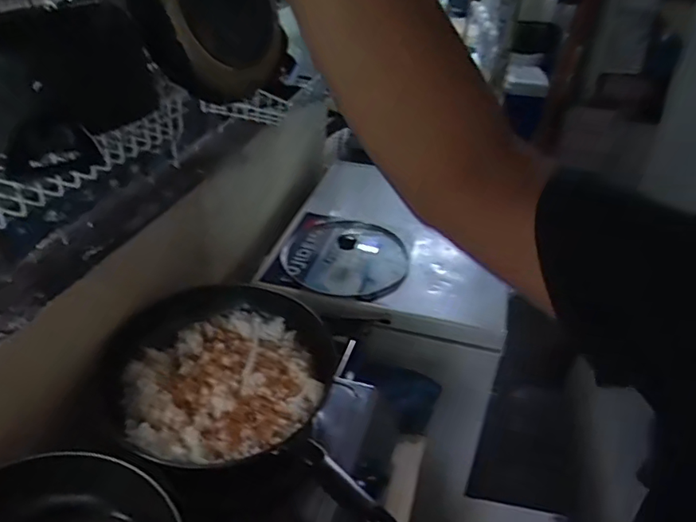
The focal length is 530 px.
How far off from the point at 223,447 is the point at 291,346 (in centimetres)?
19.5

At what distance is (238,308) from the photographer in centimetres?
86.3

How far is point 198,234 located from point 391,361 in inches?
18.93

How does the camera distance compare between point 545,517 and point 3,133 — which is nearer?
point 3,133

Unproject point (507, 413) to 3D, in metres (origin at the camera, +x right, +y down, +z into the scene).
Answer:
(0.404, 0.386, 1.343)

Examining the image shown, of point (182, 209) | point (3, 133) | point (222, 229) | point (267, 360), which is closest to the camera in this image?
point (3, 133)

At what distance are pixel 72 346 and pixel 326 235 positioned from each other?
2.134 feet

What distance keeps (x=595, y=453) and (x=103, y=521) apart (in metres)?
1.197

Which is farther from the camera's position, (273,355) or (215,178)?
(215,178)

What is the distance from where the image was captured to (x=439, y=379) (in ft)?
3.806

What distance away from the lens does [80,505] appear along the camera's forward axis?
594 mm

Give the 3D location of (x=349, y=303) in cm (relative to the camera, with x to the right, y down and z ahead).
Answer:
(0.4, 8.5, 106.0)

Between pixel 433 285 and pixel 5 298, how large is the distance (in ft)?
2.442

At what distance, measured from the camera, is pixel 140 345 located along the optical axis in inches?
31.25

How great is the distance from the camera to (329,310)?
106.3cm

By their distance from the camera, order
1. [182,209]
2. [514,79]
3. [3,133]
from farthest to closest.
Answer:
[514,79] > [182,209] > [3,133]

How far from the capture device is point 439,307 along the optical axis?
1.089 meters

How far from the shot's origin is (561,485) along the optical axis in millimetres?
1425

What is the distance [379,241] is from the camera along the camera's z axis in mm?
1230

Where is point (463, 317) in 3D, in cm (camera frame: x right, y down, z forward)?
(22.9, 11.2, 105.6)

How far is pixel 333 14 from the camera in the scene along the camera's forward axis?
0.279 meters

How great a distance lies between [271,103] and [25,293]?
0.562 meters

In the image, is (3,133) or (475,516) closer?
(3,133)
